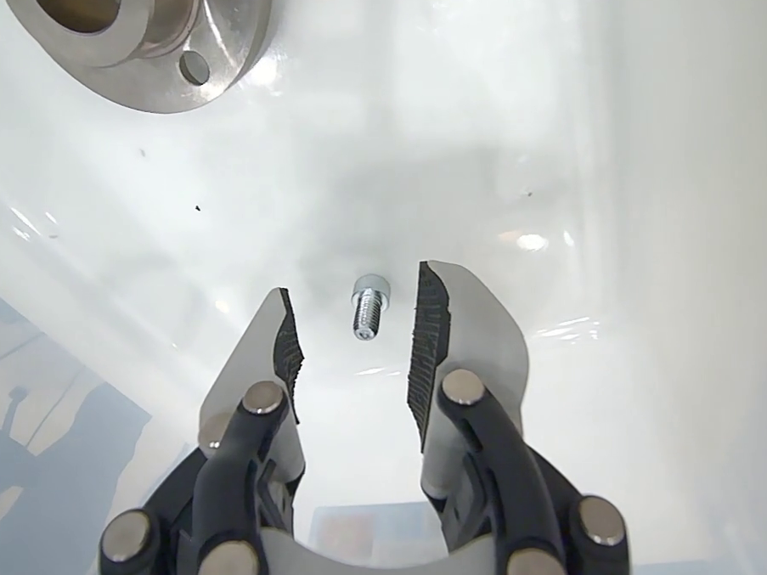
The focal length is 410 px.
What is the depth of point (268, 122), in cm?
10.4
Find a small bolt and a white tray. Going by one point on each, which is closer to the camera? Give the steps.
Small bolt: pixel (369, 307), depth ≈ 13.1 cm
White tray: pixel (629, 119), depth ≈ 9.4 cm
Depths: 9.4 < 13.1
Closer to the camera: white tray
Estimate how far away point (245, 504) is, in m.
0.07
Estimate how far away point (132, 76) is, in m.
0.09
